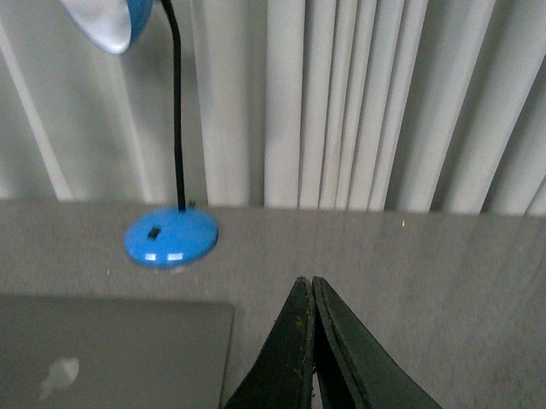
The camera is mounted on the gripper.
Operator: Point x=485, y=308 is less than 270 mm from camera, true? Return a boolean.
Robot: False
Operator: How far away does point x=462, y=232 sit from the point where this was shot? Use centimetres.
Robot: Approximately 56.4 cm
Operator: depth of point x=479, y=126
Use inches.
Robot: Approximately 21.2 in
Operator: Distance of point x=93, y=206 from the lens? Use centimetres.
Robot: Approximately 61.7 cm
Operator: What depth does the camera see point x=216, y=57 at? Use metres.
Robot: Approximately 0.483 m
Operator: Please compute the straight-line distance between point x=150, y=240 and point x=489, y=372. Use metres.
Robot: Approximately 0.438 m
